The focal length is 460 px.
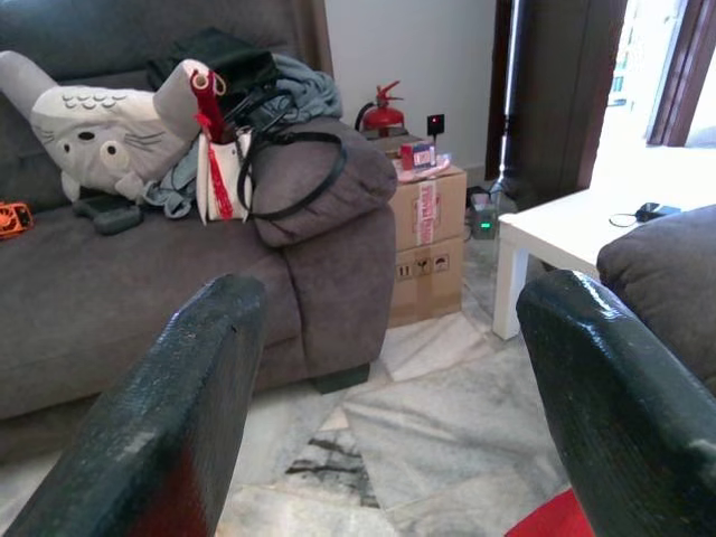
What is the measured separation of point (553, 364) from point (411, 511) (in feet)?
2.817

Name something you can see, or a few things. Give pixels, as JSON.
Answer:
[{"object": "pillow", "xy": [554, 519]}]

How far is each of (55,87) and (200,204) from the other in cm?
45.9

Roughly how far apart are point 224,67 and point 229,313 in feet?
3.320

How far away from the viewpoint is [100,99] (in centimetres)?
93.6

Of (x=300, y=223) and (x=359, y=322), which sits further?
(x=359, y=322)

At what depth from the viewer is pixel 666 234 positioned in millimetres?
504

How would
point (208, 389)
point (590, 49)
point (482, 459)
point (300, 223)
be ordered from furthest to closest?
point (590, 49)
point (482, 459)
point (300, 223)
point (208, 389)

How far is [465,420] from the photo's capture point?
0.980 metres

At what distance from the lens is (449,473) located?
2.885 ft

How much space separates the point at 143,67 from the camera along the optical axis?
113.3 cm

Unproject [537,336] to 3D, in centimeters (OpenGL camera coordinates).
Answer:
(3.6, -1.4, -9.2)

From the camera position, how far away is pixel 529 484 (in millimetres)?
848

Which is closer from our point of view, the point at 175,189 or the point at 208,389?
the point at 208,389

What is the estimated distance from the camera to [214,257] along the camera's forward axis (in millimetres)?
836

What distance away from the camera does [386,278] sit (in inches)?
36.78

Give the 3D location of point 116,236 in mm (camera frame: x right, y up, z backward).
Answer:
(-477, 60, -883)

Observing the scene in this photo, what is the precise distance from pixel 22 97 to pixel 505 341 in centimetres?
126.9
